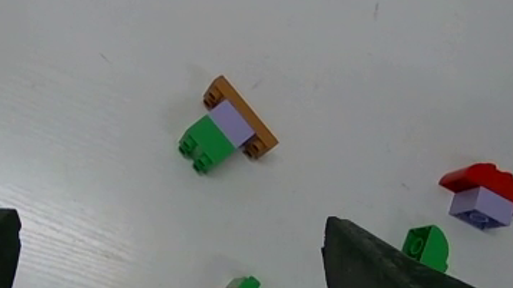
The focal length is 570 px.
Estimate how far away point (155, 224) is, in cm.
39.8
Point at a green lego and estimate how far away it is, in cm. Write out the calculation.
Position in the image: (205, 145)
Opposite edges: (189, 127), (218, 163)
Span in the image = √((218 - 189)² + (163 - 127)²) = 46 px
Real span ≈ 3.1 cm
Depth = focal length × real span / span in the image = 570 × 3.1 / 46 = 38.4 cm
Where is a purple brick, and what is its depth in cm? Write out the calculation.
Position in the image: (224, 115)
Opposite edges: (218, 106), (245, 141)
Span in the image = √((245 - 218)² + (141 - 106)²) = 44 px
Real span ≈ 3.1 cm
Depth = focal length × real span / span in the image = 570 × 3.1 / 44 = 40.2 cm
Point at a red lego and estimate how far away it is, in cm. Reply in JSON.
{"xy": [472, 176], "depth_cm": 42.5}
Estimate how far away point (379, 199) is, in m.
0.44
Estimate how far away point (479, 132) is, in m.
0.47
